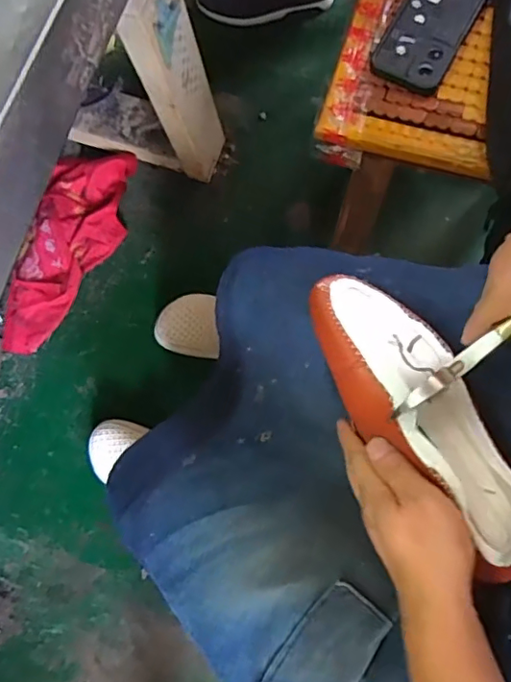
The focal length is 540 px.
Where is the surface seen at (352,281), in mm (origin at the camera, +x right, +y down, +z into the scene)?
(82, -50, 444)

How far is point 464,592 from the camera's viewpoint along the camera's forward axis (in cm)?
32.8

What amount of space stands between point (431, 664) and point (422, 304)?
0.26 meters

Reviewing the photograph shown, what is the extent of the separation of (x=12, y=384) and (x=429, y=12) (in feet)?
3.00

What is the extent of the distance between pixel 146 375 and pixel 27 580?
406 millimetres

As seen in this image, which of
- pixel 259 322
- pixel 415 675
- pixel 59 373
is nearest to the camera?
pixel 415 675

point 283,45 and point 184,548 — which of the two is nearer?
point 184,548

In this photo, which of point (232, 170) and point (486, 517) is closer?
point (486, 517)

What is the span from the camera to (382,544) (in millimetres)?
358

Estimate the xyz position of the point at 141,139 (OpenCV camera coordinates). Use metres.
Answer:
(-0.206, -0.376, 1.025)

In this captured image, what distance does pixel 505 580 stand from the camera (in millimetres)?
364

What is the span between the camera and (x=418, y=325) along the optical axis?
0.43 m

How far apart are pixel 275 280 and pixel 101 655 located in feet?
2.53

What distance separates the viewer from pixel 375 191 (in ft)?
2.30

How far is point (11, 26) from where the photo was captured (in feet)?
1.16

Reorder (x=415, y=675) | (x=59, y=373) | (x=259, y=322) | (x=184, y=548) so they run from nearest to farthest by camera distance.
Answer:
(x=415, y=675)
(x=184, y=548)
(x=259, y=322)
(x=59, y=373)

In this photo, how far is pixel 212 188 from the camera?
1099 mm

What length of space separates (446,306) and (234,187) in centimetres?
74.5

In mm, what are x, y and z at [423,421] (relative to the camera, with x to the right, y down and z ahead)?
(124, 58, 391)

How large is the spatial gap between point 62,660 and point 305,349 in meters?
0.79

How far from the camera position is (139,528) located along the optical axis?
48.7cm

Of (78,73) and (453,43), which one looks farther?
(453,43)

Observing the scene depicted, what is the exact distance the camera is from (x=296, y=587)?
1.349 ft
